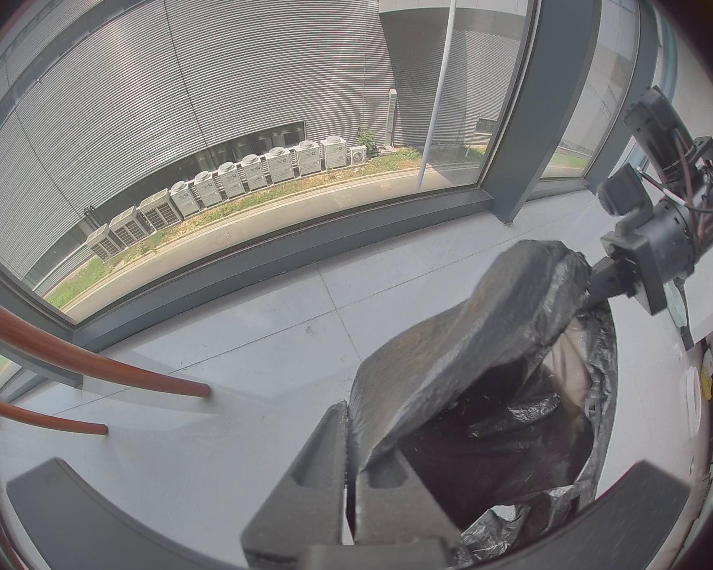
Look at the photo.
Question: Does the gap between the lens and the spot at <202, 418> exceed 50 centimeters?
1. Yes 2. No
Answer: 2

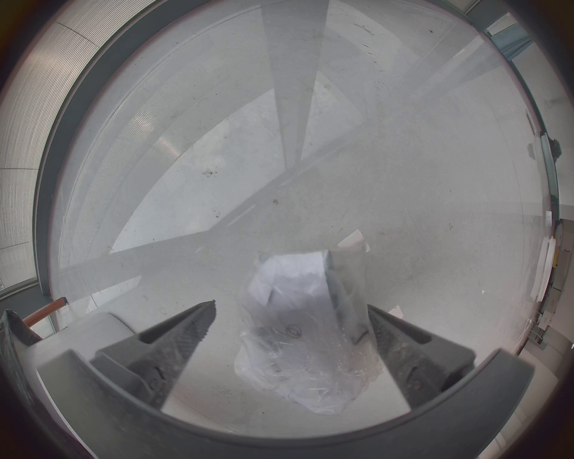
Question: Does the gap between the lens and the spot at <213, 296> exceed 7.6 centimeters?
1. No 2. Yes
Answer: 2

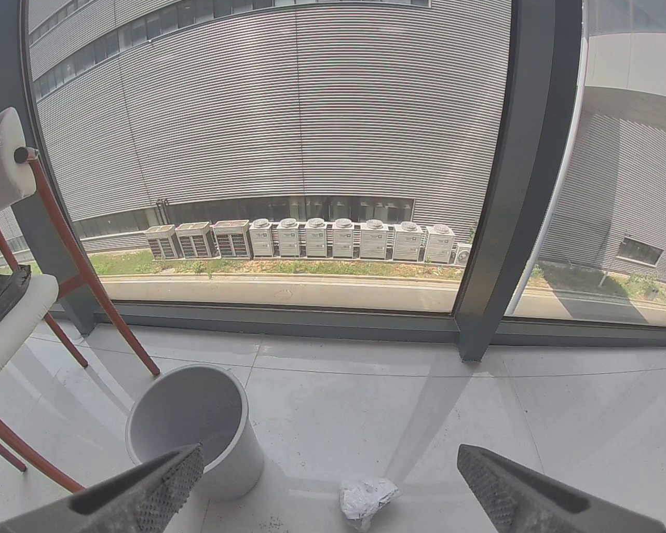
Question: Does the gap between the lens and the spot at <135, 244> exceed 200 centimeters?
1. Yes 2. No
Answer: 2

